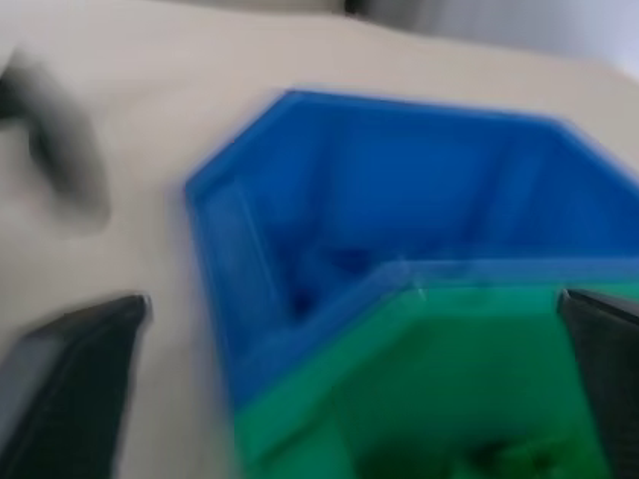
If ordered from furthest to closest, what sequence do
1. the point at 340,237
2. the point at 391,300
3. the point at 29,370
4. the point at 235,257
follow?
the point at 340,237 → the point at 235,257 → the point at 391,300 → the point at 29,370

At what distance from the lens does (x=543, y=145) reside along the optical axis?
29.4 cm

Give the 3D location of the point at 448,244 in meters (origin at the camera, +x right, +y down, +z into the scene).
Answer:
(0.065, 0.002, 0.303)

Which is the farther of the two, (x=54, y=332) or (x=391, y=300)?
(x=391, y=300)

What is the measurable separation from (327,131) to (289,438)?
0.471 ft

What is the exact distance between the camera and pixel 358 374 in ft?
0.48

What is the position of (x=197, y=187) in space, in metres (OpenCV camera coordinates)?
(-0.049, -0.021, 0.245)

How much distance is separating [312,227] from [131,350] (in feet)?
0.61

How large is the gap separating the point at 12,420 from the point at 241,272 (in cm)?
14.2

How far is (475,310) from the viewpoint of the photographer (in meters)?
0.15

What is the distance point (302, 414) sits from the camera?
14.7 centimetres

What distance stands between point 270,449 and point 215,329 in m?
0.05

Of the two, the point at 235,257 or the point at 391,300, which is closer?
the point at 391,300

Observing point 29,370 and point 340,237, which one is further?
point 340,237

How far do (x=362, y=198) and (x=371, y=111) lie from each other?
4.1 cm

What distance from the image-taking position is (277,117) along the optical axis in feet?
0.80

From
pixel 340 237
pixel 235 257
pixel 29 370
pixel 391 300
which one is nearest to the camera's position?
pixel 29 370

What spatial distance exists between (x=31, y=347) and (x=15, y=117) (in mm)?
172

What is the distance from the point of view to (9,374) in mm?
67

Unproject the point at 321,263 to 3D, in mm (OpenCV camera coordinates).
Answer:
(1, 11, 271)

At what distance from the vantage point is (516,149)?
290mm

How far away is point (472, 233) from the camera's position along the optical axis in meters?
0.30

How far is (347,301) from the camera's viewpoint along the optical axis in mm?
157
